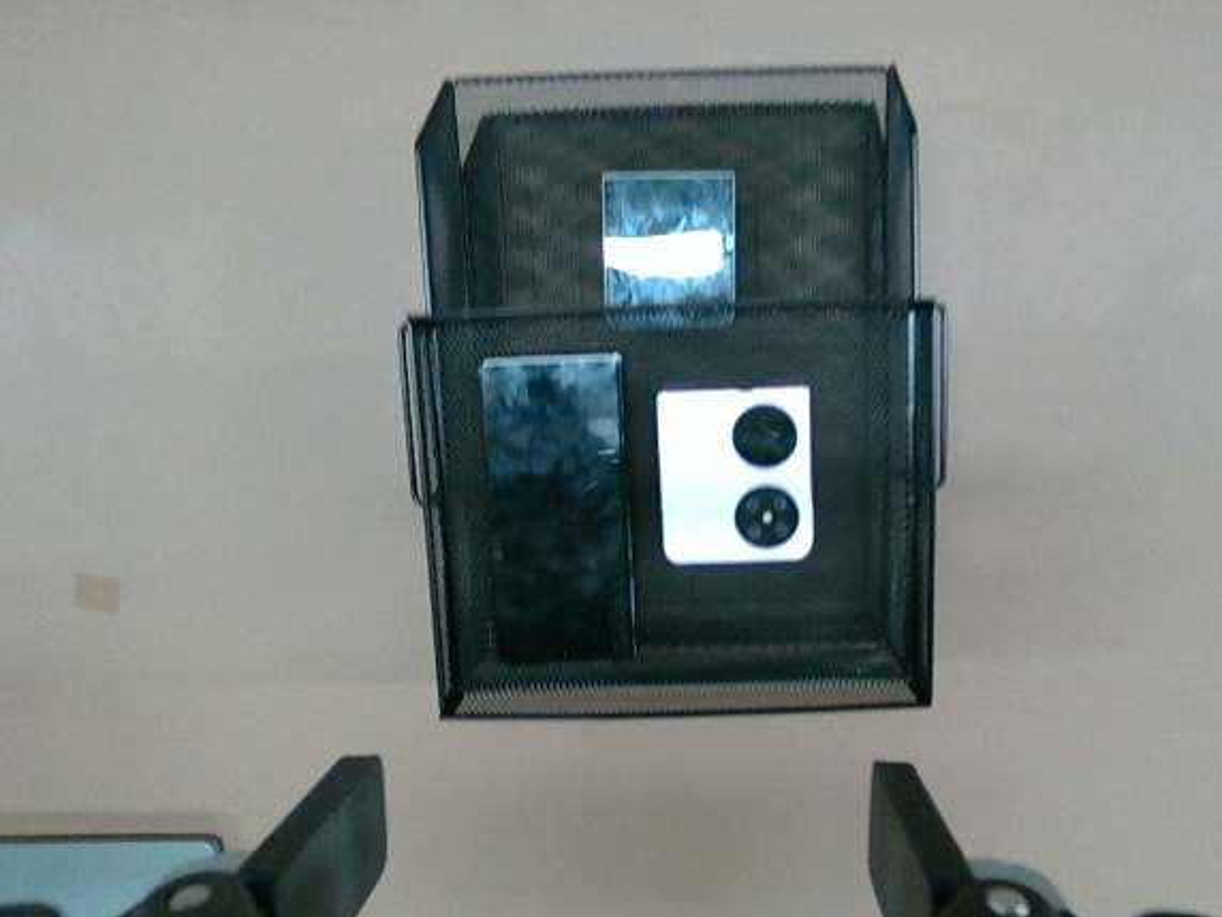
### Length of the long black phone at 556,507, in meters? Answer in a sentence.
That's around 0.160 m.

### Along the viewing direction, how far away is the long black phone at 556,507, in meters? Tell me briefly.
0.423 m from the camera.

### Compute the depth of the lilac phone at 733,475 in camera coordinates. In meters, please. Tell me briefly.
Roughly 0.413 m from the viewpoint.

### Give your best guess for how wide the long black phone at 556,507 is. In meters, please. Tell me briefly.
Around 0.069 m across.

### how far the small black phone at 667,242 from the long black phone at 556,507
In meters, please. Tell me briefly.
Approximately 0.162 m.

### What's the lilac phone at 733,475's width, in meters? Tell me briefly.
About 0.075 m across.

